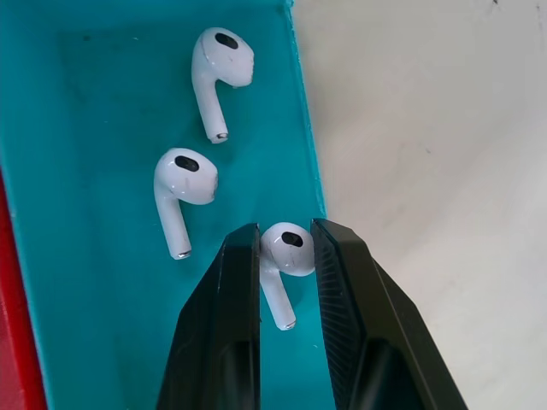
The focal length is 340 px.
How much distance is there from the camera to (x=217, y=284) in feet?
0.23

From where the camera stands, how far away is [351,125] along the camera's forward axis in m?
0.14

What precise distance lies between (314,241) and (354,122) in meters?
0.07

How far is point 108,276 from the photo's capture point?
4.88 inches

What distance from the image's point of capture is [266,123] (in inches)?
5.19

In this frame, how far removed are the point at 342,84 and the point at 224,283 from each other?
0.10m

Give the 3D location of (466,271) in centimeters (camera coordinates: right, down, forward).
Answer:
(8.9, 3.0, 15.0)

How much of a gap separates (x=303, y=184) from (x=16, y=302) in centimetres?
10.5

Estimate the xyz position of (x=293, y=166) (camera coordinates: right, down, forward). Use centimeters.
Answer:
(1.0, -1.5, 13.6)

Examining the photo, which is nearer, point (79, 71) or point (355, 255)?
point (355, 255)

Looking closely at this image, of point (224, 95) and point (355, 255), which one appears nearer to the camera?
point (355, 255)

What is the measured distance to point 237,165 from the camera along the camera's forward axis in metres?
0.13

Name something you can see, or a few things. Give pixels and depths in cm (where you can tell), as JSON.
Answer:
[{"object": "white earbud", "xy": [286, 254], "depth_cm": 9.7}, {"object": "teal tray", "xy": [102, 342]}]

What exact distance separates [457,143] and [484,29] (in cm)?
5.3

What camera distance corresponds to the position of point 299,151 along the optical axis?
5.35 inches

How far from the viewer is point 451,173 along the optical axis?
0.15 m

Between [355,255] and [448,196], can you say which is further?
[448,196]

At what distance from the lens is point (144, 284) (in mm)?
126
